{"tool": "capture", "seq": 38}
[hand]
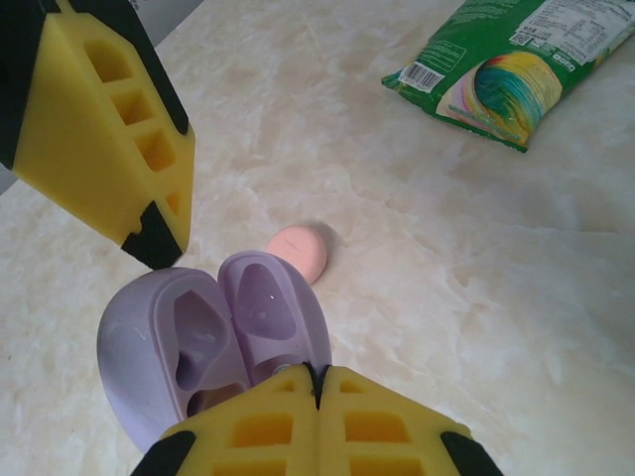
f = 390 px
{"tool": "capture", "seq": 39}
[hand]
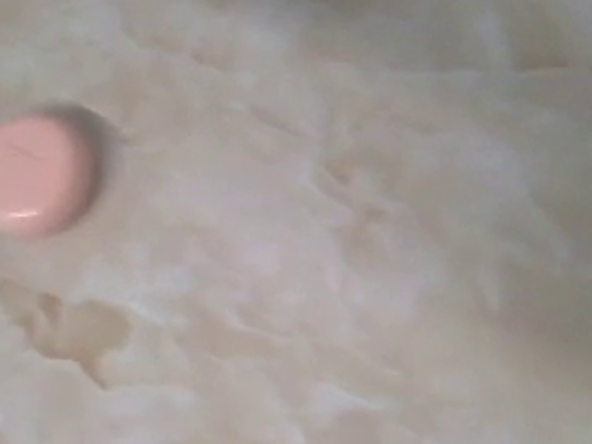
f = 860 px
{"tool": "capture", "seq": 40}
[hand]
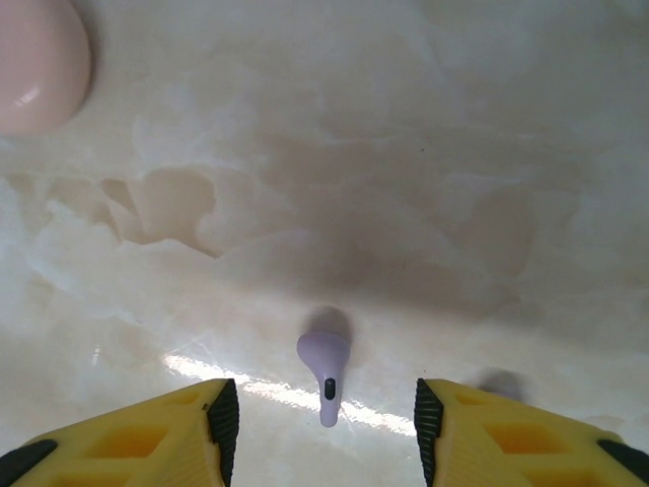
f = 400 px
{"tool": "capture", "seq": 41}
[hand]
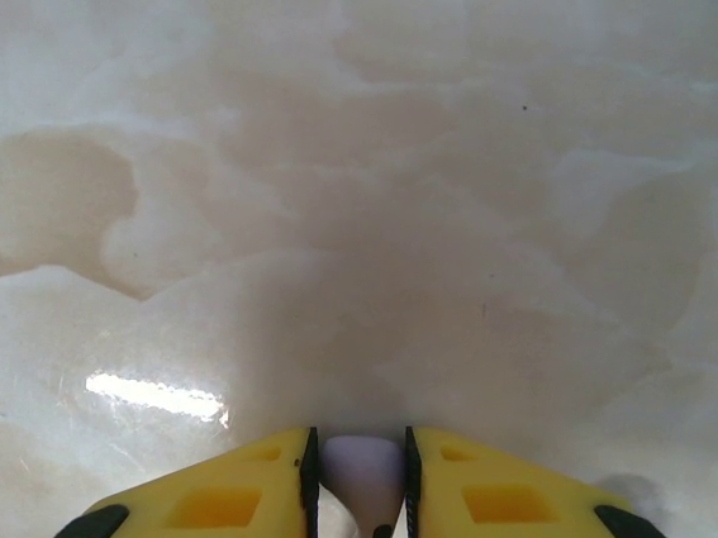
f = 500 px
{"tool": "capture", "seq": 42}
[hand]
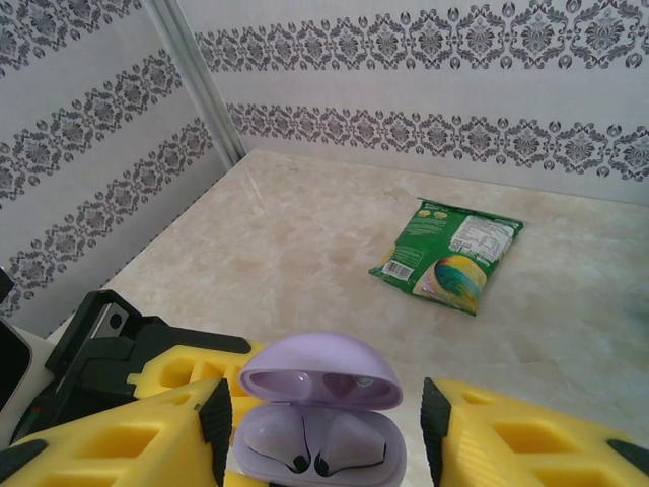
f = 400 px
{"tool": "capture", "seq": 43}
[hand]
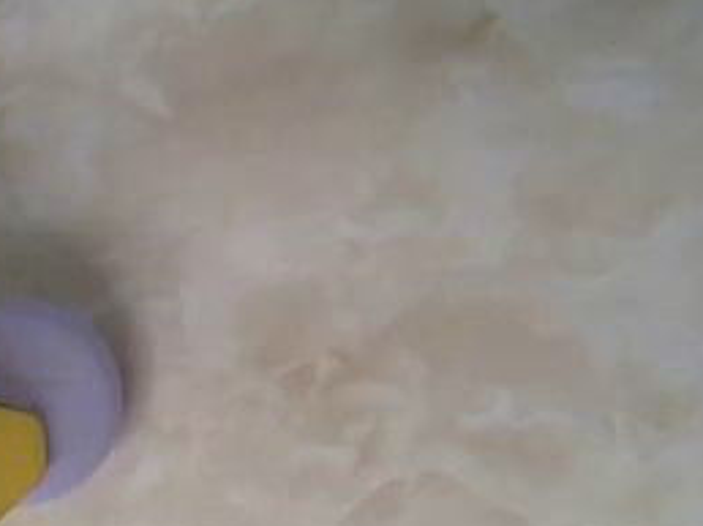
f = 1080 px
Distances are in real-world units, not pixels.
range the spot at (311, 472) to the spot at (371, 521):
18 millimetres
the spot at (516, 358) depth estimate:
243 millimetres
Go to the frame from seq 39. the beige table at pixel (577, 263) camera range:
278 millimetres
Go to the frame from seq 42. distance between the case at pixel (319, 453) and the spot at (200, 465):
42 millimetres
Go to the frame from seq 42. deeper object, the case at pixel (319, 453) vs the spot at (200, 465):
The case at pixel (319, 453)
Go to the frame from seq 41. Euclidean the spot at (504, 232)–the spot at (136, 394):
73 millimetres
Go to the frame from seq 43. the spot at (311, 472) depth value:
253 millimetres
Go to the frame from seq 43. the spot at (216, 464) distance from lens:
261 millimetres
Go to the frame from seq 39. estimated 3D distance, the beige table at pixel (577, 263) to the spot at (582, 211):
19 millimetres
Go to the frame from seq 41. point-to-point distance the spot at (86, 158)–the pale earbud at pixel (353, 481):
71 millimetres
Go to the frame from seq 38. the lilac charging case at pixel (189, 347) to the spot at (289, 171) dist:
277 millimetres
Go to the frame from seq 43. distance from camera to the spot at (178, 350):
268 millimetres
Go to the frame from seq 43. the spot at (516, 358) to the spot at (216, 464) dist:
77 millimetres
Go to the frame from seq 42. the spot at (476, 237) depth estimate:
479 millimetres
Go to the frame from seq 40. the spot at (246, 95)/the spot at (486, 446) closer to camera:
The spot at (486, 446)
